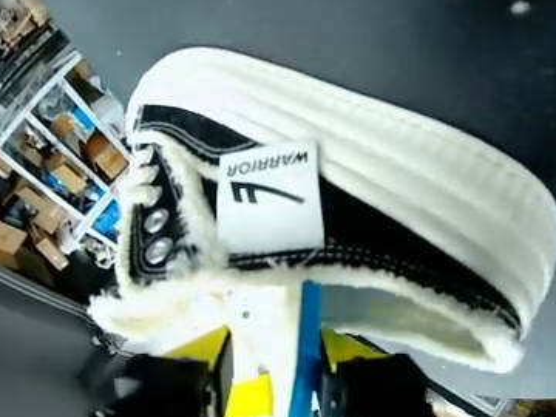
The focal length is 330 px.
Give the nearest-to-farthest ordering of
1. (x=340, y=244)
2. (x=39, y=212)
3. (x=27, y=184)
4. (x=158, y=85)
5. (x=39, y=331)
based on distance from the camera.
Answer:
(x=340, y=244), (x=158, y=85), (x=27, y=184), (x=39, y=212), (x=39, y=331)

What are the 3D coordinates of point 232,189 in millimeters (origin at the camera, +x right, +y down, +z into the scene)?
(-15, -6, 108)

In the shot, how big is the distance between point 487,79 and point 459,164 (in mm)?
27

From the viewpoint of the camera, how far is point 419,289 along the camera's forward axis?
0.076 metres

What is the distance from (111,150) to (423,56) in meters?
2.995

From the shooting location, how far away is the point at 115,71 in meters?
0.305

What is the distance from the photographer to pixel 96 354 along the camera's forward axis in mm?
3667

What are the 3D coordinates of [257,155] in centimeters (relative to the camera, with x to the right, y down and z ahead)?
(-0.7, -1.8, 10.8)

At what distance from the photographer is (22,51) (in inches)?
79.46

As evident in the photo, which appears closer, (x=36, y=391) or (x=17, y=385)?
(x=17, y=385)

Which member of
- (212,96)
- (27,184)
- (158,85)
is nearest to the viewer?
(212,96)

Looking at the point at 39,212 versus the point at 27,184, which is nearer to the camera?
the point at 27,184

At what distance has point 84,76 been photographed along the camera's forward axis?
2.118 metres

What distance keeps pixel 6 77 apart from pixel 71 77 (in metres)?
0.754

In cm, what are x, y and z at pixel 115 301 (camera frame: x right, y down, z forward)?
(-6.5, 3.8, 11.5)

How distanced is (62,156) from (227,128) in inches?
109.13

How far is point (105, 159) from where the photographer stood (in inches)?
102.43

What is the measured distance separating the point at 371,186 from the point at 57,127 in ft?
9.095

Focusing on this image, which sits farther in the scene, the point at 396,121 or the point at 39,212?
the point at 39,212

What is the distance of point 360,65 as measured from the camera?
0.094 m

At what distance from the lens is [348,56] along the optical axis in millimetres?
94

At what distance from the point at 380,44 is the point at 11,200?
2971 millimetres

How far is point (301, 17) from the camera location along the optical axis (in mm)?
91
